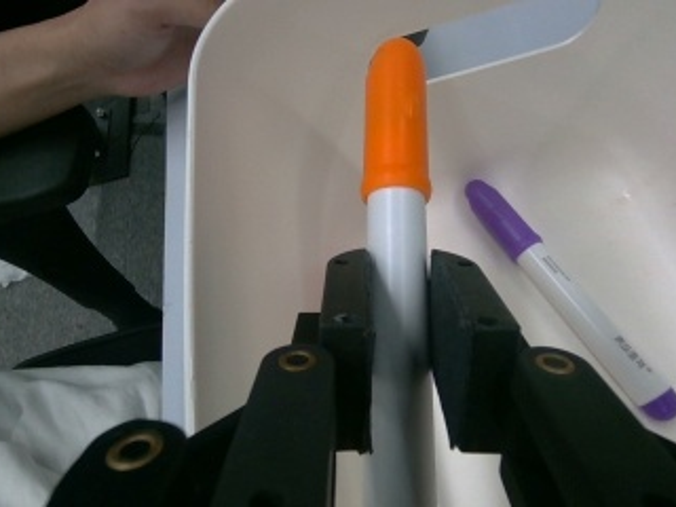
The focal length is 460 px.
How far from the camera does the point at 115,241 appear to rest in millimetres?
1166

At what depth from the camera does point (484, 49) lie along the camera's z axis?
0.968 feet

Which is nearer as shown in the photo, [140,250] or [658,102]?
[658,102]

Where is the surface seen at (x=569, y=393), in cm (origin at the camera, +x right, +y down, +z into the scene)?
(3.1, 1.9, 6.1)

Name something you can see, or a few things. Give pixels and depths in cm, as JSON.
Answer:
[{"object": "purple-capped marker", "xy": [571, 307], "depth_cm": 20.1}, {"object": "orange-capped marker", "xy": [396, 127], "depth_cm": 12.9}]

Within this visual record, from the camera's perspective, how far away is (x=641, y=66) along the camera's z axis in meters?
0.179

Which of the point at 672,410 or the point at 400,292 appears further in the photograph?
the point at 672,410

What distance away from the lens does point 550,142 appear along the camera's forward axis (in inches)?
8.66

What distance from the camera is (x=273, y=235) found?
152mm

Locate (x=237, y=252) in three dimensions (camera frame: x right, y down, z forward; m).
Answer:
(-0.027, 0.000, 0.123)

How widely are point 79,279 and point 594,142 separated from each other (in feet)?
1.476

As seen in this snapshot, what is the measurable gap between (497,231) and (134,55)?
0.224 meters

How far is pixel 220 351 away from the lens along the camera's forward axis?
103mm

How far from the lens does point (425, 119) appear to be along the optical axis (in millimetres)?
141

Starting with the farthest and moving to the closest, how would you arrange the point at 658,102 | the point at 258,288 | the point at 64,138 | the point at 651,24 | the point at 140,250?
the point at 140,250
the point at 64,138
the point at 658,102
the point at 651,24
the point at 258,288

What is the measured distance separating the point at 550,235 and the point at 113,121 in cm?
135.1

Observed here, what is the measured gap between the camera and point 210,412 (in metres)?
0.090

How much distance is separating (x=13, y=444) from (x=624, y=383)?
0.368 metres
